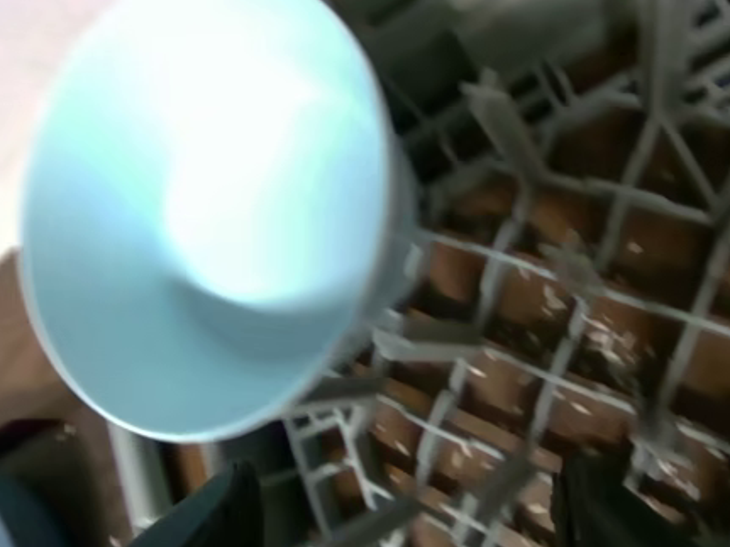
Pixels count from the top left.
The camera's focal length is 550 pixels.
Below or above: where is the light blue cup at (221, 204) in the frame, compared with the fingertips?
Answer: In the frame, the light blue cup at (221, 204) is above the fingertips.
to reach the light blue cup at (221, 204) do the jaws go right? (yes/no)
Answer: no
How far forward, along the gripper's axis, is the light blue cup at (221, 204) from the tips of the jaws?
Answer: 0.116 m from the fingertips.
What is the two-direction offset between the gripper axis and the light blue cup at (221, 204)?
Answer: It's 0.062 m to the left and 0.022 m up.
